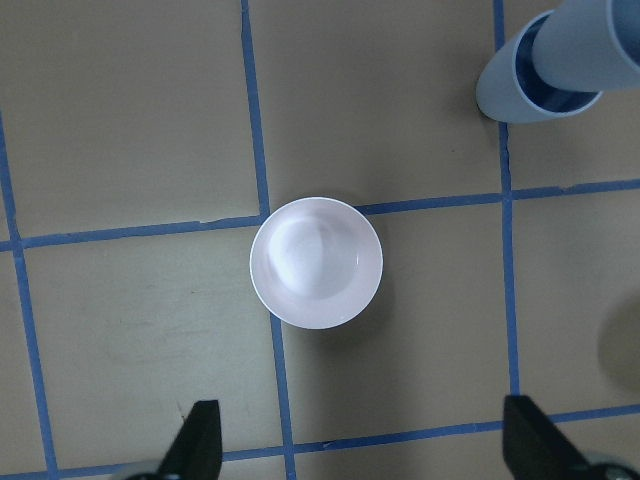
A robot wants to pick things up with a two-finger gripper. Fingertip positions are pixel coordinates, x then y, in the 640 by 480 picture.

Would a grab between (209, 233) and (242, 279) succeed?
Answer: No

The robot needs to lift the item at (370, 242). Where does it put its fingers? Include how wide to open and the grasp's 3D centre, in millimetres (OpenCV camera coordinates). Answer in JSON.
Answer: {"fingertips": [[344, 261], [383, 288]], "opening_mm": 46, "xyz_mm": [40, 32, 446]}

